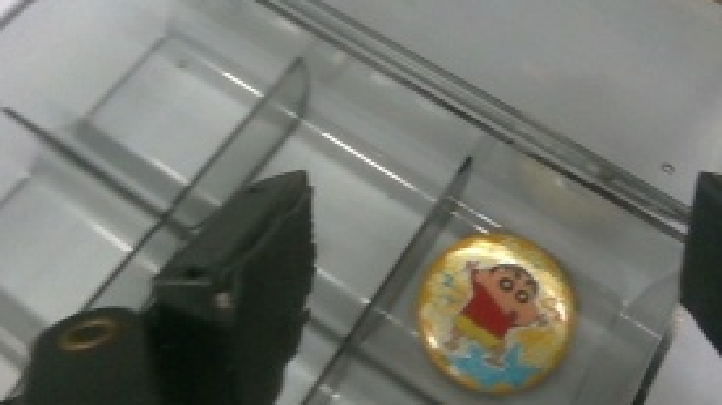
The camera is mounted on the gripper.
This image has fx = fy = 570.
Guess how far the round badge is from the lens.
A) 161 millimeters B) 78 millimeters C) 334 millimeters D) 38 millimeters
A) 161 millimeters
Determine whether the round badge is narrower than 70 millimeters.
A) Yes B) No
A) Yes
